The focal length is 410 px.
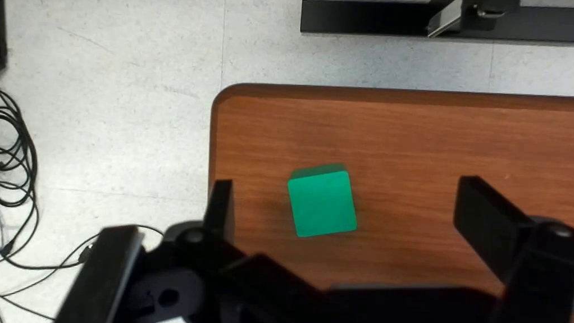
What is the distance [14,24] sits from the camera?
1072 millimetres

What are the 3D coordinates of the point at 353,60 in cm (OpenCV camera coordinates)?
(15.8, -24.0, 97.6)

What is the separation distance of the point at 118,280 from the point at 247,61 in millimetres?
960

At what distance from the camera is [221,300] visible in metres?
0.096

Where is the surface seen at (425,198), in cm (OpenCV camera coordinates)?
(7.5, 2.0, 22.6)

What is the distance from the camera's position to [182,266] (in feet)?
0.357

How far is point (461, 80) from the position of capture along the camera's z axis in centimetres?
94.7

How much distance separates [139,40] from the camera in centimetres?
104.2

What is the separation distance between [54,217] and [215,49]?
0.649 metres

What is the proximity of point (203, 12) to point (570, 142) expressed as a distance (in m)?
0.943

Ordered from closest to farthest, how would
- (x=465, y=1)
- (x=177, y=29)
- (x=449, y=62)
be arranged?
(x=465, y=1) → (x=449, y=62) → (x=177, y=29)

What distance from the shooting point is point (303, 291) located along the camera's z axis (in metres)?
0.086

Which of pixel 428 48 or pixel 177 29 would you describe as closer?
pixel 428 48

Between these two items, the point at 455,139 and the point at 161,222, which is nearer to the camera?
the point at 455,139

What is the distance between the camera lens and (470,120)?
0.219 meters

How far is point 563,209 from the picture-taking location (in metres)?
0.220

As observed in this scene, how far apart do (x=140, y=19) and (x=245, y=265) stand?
1.080 metres

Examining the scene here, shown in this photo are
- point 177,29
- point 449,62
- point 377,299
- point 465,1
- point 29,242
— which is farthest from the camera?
point 29,242

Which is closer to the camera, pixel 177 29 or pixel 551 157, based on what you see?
pixel 551 157

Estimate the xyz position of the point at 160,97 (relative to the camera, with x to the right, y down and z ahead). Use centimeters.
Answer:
(-32.7, -16.6, 105.3)

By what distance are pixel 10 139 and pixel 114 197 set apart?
13.29 inches

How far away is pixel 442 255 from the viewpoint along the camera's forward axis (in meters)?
0.228

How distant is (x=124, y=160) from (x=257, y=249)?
3.101 feet
